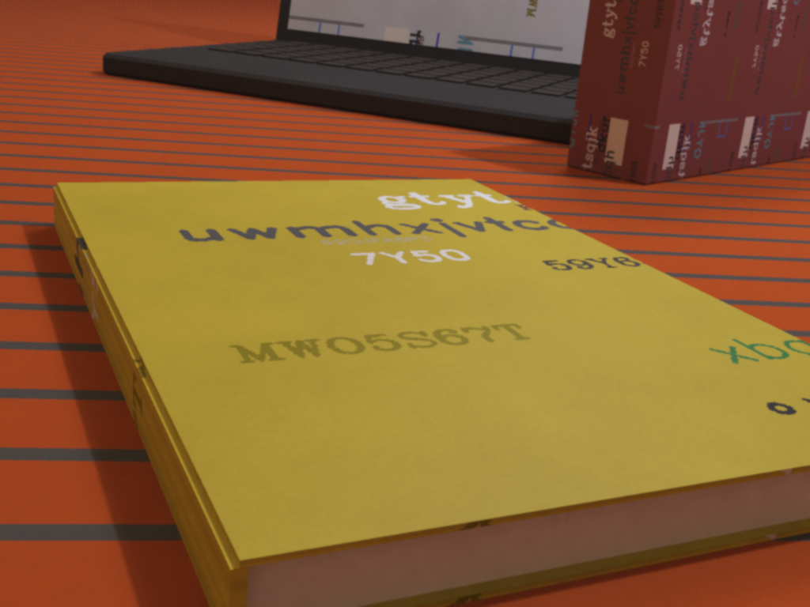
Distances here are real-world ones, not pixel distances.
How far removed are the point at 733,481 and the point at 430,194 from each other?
0.17 m

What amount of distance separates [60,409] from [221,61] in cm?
43.4

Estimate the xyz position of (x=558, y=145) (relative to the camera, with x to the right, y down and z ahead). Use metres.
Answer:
(0.071, -0.073, 0.466)

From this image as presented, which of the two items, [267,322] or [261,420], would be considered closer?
[261,420]

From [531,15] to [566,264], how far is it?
467mm

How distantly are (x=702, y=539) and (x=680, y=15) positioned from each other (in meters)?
0.28

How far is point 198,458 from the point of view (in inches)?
5.17

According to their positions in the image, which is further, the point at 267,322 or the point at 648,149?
the point at 648,149

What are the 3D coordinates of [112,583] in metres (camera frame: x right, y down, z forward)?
(-0.036, 0.035, 0.124)

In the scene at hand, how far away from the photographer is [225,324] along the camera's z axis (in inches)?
7.03

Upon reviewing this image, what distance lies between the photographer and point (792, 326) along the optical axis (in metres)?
0.24

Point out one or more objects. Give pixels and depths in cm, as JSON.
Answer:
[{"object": "laptop", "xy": [399, 62], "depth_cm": 63.9}]

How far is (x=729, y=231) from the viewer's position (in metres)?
0.33

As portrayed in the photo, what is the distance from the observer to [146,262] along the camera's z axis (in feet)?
0.68

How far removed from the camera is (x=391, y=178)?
36.6 centimetres

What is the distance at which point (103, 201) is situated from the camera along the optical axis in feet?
0.83

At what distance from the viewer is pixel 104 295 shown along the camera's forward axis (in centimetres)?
19.0

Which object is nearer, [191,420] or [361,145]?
[191,420]
